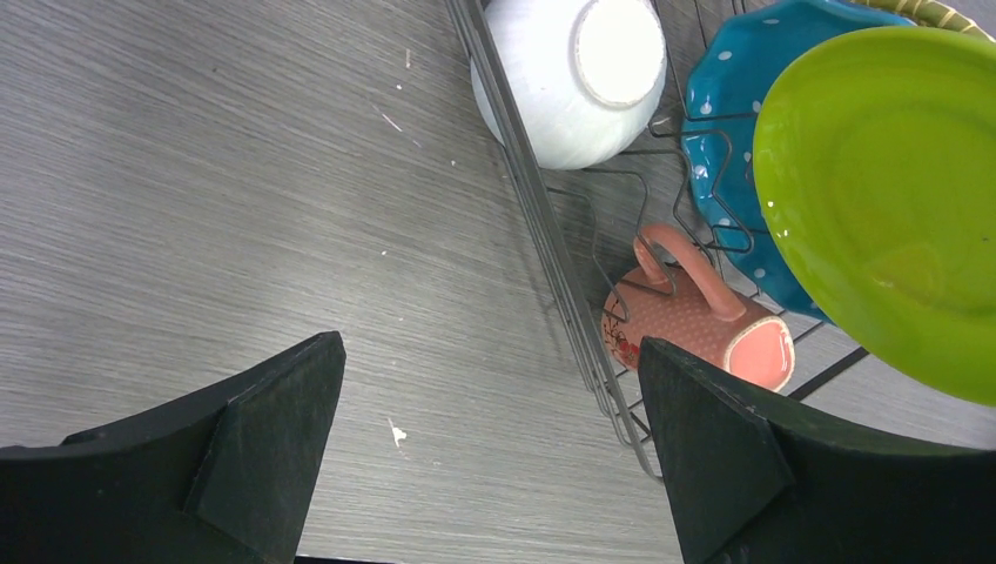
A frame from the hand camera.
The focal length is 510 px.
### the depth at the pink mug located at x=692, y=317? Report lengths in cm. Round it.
29 centimeters

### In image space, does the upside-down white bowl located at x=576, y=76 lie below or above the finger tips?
above

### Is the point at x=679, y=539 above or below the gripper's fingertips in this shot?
below

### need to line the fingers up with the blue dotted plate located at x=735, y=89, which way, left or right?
right

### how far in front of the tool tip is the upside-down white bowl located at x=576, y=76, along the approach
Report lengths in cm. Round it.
16 centimeters

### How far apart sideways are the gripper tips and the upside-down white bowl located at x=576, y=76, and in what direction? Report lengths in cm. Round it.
right by 4 centimeters

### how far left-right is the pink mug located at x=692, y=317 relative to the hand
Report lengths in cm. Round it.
right by 12 centimeters

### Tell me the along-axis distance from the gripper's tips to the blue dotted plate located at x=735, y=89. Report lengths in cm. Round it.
22 centimeters

